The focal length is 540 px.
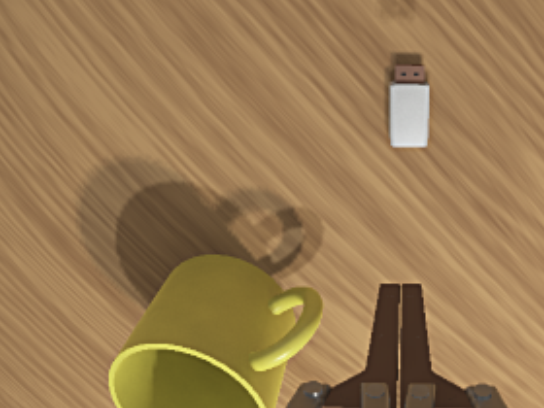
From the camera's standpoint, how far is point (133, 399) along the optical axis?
28.9 cm

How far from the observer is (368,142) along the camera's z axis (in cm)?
27.2

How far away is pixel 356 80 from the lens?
26.0cm

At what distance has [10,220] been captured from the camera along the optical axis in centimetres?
35.1

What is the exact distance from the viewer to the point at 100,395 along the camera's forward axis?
405mm

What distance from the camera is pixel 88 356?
38.8cm

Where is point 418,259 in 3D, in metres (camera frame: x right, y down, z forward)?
(0.081, 0.032, 0.294)

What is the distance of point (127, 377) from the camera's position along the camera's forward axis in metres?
0.29

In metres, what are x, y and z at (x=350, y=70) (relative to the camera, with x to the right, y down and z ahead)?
(0.038, -0.065, 0.259)

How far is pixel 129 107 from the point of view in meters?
0.29
